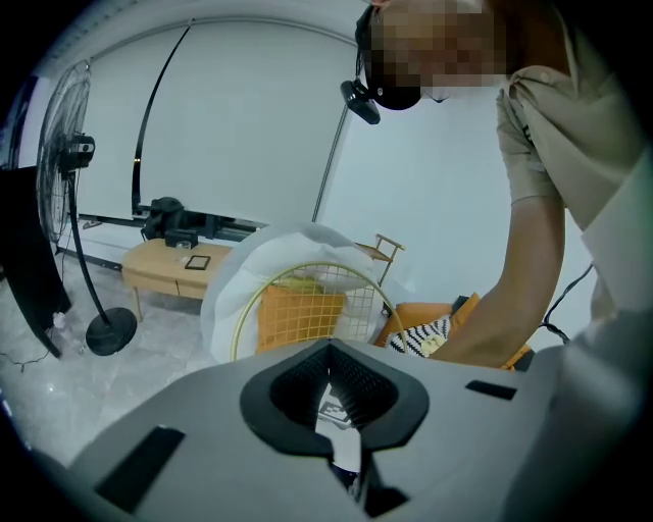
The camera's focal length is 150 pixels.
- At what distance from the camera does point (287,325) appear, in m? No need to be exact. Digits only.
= 0.59
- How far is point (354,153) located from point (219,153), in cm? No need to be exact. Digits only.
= 105
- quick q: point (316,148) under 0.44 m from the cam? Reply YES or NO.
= NO
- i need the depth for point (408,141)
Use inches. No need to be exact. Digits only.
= 42
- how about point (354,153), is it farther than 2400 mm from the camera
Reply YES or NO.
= NO
